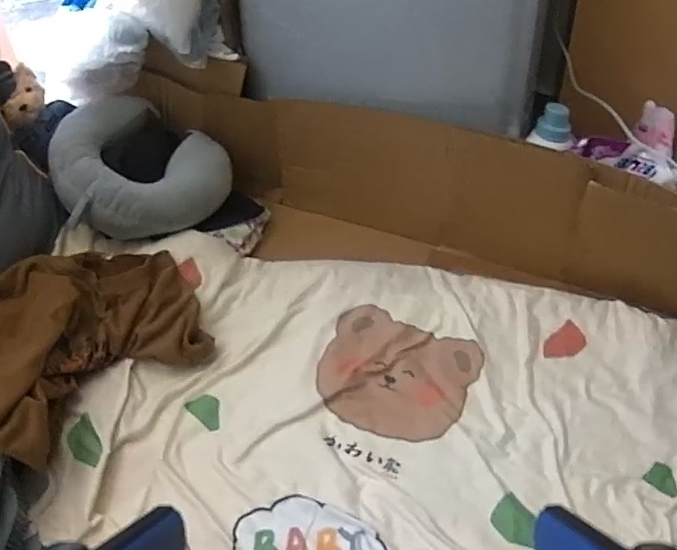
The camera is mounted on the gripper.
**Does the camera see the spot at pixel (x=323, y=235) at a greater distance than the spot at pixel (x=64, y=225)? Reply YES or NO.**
YES

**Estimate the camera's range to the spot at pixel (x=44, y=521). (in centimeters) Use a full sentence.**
Relative to the camera, the spot at pixel (x=44, y=521) sits at a depth of 56.7 cm.

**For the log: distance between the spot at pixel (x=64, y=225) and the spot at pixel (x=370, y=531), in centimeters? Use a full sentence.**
The spot at pixel (x=370, y=531) lies at a distance from the spot at pixel (x=64, y=225) of about 63.8 cm.

